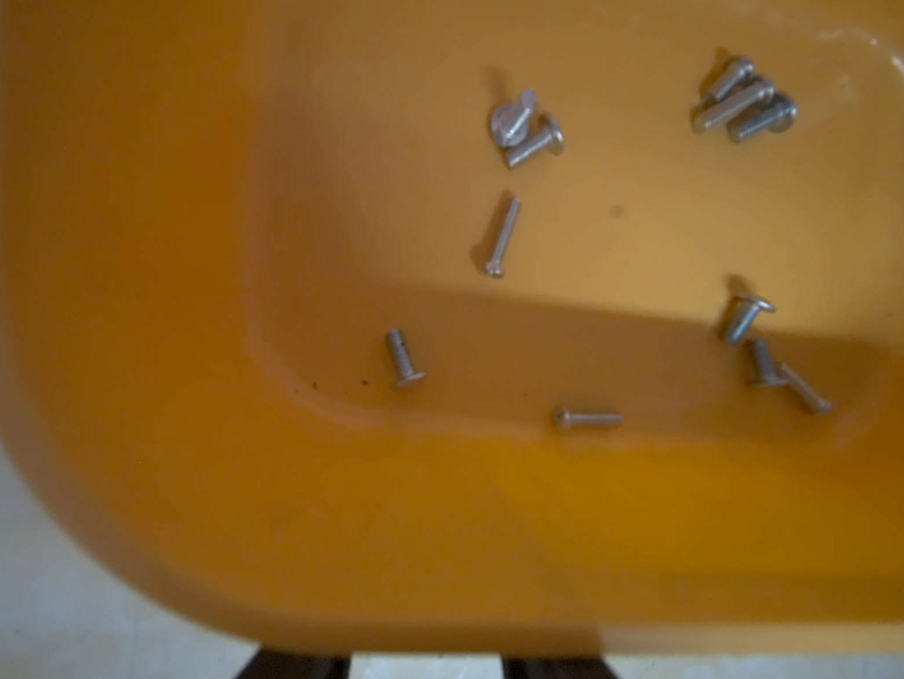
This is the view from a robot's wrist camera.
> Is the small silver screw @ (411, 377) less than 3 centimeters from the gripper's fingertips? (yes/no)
no
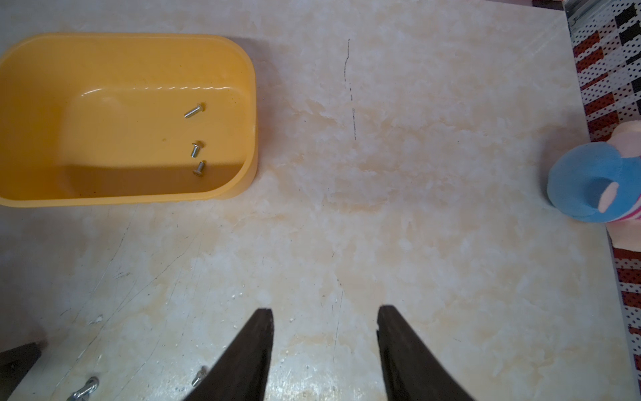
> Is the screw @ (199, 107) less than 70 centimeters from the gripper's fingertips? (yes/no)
yes
